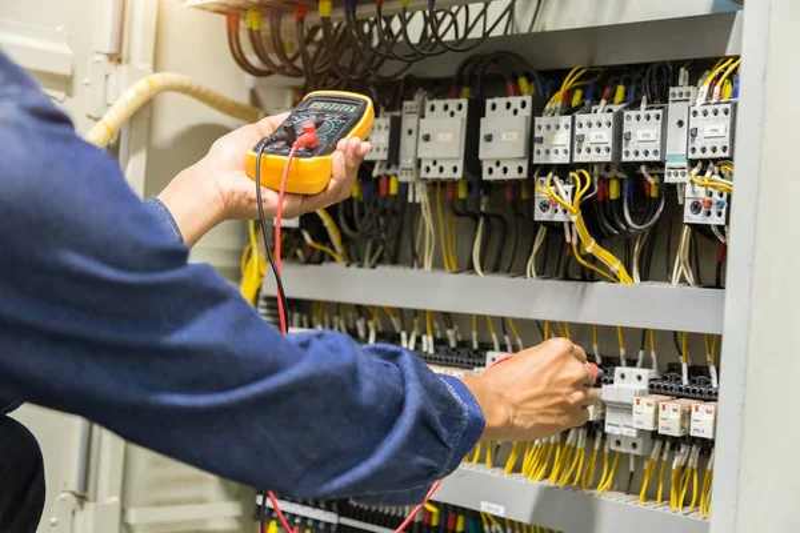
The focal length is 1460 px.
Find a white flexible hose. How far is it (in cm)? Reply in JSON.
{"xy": [156, 88], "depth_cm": 214.6}
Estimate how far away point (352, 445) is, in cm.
123.5
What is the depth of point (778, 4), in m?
1.68
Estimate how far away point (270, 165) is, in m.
1.70
